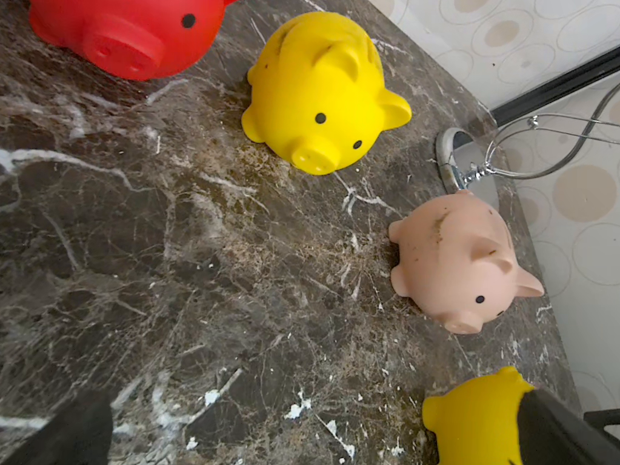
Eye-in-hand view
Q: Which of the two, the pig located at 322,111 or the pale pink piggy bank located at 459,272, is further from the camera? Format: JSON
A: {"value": "pale pink piggy bank"}
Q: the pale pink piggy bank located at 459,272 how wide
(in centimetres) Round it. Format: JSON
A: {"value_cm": 11}
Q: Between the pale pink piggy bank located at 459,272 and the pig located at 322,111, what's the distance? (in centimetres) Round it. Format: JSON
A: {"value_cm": 18}
